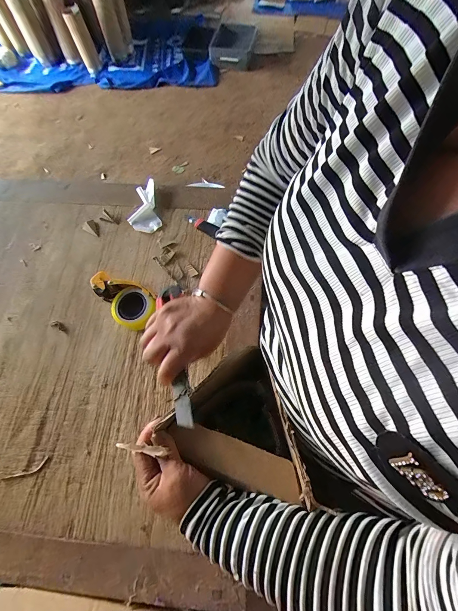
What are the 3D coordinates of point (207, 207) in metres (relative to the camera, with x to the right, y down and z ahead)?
(-0.065, -0.292, 0.836)

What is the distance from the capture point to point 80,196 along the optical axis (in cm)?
83.1

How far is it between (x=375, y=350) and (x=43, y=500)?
74.0cm

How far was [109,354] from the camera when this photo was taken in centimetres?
69.4

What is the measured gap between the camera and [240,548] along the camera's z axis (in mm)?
265

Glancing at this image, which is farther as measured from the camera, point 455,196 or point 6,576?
point 6,576

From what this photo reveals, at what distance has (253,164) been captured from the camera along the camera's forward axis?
1.193 feet

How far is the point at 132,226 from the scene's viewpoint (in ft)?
2.66

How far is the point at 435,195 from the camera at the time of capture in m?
0.14

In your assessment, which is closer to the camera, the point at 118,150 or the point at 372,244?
the point at 372,244

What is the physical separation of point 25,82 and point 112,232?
155.0 centimetres

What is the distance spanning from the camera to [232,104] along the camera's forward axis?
184.0cm

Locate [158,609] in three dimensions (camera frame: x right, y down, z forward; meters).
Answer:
(-0.132, 0.568, 0.525)

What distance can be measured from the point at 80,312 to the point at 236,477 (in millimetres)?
601

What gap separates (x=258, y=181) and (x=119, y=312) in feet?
1.58

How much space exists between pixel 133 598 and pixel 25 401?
17.93 inches

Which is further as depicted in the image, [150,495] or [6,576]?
[6,576]

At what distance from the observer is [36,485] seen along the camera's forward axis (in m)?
0.59

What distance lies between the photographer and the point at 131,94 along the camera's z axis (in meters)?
1.79

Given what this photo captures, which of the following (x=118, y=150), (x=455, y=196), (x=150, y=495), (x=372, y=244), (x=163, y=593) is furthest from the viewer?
(x=118, y=150)

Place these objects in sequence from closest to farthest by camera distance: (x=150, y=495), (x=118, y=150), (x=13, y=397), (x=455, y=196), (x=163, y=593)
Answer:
(x=455, y=196), (x=150, y=495), (x=163, y=593), (x=13, y=397), (x=118, y=150)

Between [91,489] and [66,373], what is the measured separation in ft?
0.85

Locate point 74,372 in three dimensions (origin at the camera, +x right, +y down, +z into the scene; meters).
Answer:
(-0.373, 0.161, 0.678)
